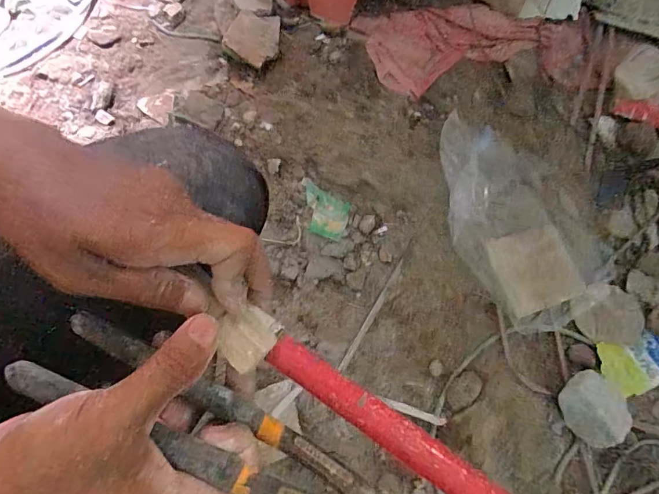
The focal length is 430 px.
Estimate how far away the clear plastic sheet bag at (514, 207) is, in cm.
64.0
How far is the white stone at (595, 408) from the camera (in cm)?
54.5
